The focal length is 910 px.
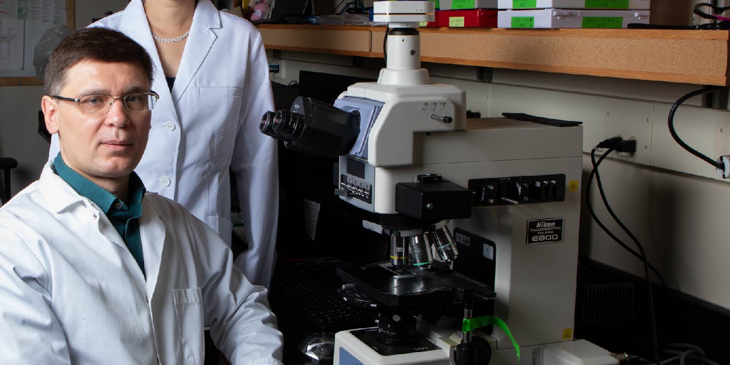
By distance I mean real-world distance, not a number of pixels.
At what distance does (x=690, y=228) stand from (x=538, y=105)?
0.50 m

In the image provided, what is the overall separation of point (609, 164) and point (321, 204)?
75 centimetres

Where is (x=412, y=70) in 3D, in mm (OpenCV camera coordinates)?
(74, -176, 1444)

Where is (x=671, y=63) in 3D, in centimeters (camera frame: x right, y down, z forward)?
(44, -17, 137)

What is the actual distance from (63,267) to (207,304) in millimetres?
370

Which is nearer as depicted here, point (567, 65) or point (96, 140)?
point (96, 140)

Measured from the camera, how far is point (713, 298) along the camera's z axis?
1.72 metres

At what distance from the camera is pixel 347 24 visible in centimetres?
250

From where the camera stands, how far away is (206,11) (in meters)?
1.97

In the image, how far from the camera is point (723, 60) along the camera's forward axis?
1279 millimetres

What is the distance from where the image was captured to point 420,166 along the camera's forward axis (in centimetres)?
143

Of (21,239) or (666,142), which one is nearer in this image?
(21,239)

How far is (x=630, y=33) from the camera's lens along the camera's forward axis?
144cm

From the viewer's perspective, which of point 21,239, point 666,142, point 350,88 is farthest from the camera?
point 666,142

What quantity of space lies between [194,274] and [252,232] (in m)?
0.51

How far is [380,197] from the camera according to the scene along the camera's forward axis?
141cm

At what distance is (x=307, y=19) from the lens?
9.39ft

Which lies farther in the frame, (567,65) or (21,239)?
(567,65)

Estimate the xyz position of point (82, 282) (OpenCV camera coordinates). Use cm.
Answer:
(-39, 14, 125)

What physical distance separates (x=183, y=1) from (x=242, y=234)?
82 centimetres

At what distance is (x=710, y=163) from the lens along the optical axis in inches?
65.5

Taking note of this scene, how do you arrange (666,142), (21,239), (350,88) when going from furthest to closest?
(666,142)
(350,88)
(21,239)

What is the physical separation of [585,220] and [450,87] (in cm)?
67
